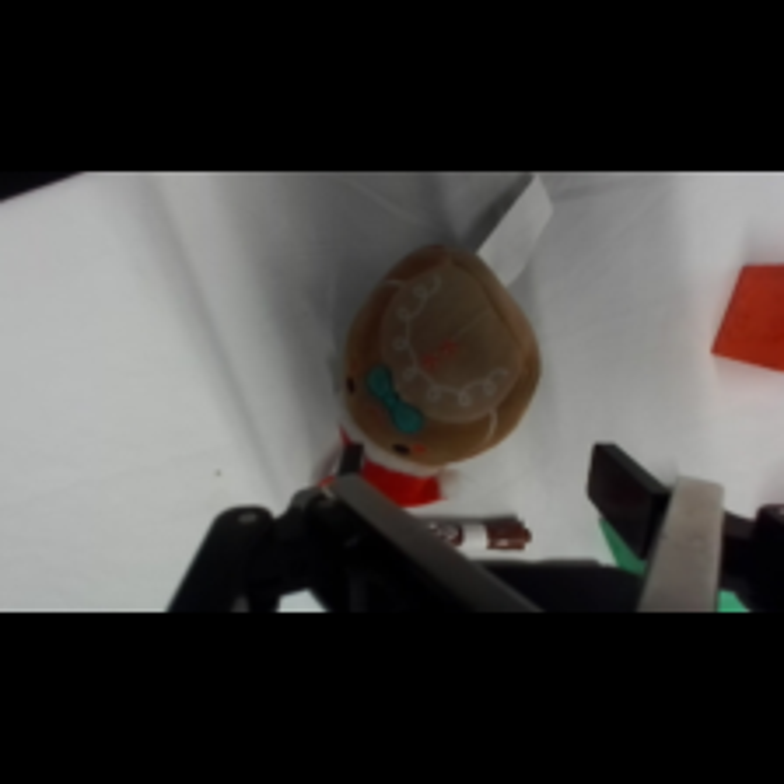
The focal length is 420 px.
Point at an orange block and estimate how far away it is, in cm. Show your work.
Position in the image: (754, 330)
Edge pixels: (749, 267), (749, 362)
Size in pixels = 362 - 267 = 95 px
Real size ≈ 5.8 cm
Depth = focal length · real size / size in pixels = 420 · 5.8 / 95 = 25.6 cm
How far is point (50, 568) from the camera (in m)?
0.289
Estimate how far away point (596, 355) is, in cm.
26.5
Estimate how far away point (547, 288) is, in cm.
25.4
